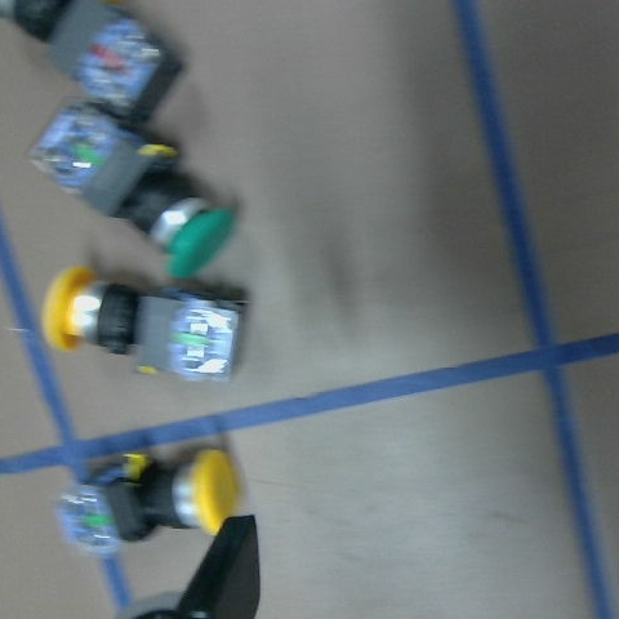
How far does the hand need to go straight ahead to be even with the green cap at pixel (200,239), in millimeters?
96 mm.
How far must the end effector travel sideways and vertically to aim directly at the green cap at pixel (200,239), in millimeters?
91 mm left; 77 mm up.
